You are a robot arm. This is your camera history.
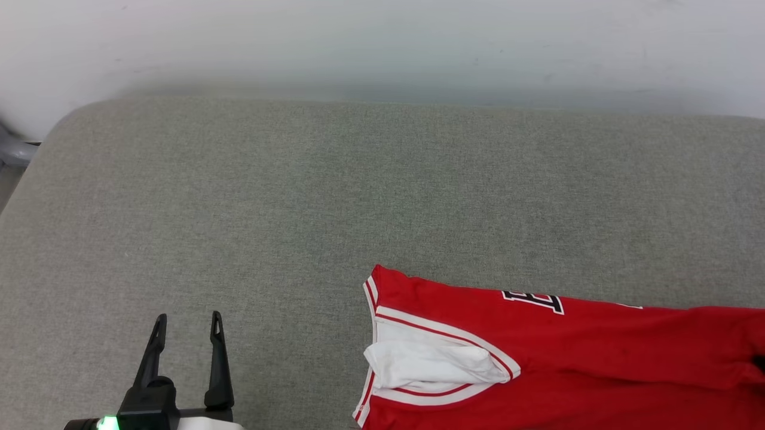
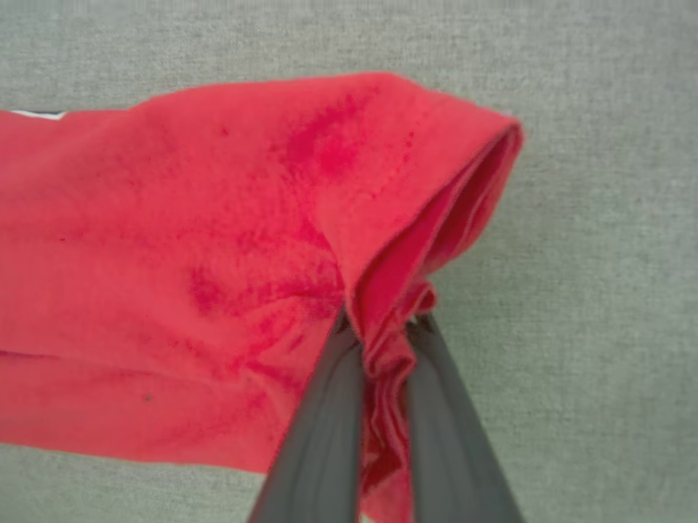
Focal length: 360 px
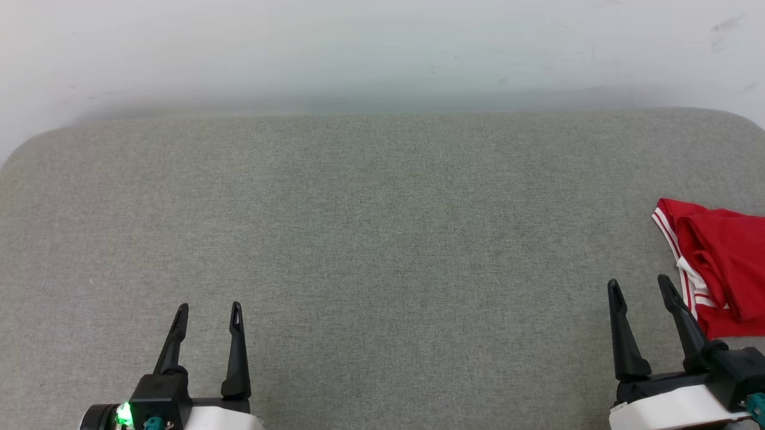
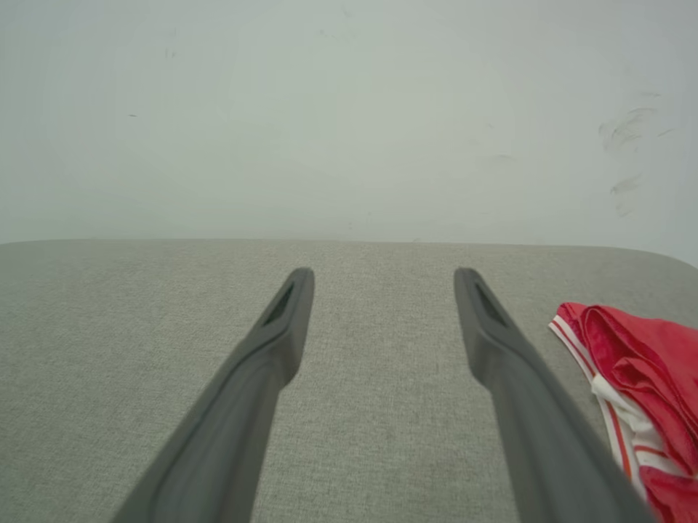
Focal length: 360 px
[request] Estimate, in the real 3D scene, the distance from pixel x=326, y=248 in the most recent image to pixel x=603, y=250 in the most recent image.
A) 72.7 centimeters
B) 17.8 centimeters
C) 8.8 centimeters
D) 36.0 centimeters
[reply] D) 36.0 centimeters
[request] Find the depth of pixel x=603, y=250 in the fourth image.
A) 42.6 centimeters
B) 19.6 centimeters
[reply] A) 42.6 centimeters
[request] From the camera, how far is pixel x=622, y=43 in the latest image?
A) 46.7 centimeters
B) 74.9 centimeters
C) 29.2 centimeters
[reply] A) 46.7 centimeters
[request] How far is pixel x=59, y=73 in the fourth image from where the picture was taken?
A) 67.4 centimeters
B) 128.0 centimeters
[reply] A) 67.4 centimeters
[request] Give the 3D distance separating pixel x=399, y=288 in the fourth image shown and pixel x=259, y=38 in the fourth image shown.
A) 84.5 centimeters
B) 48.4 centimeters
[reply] B) 48.4 centimeters
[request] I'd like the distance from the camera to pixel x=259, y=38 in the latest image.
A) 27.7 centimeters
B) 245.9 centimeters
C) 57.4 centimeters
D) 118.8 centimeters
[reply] C) 57.4 centimeters
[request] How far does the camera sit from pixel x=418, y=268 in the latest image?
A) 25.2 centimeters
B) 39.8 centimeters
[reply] B) 39.8 centimeters
